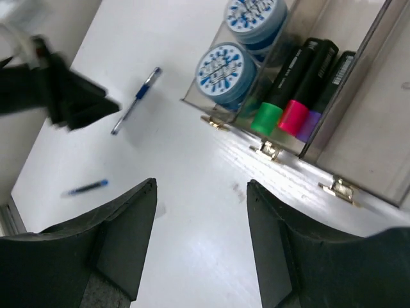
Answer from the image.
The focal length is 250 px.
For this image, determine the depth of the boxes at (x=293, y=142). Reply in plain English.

Maybe 0.287 meters.

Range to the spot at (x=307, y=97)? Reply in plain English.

0.266 meters.

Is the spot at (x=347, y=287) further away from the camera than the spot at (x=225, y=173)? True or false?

false

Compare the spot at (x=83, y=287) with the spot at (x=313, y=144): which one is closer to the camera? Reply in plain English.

The spot at (x=83, y=287) is nearer the lens.

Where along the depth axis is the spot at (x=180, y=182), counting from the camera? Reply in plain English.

Close to 0.363 meters.

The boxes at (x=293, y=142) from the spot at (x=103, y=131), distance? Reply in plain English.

I get 0.364 meters.

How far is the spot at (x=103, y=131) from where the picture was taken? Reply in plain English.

0.487 meters.

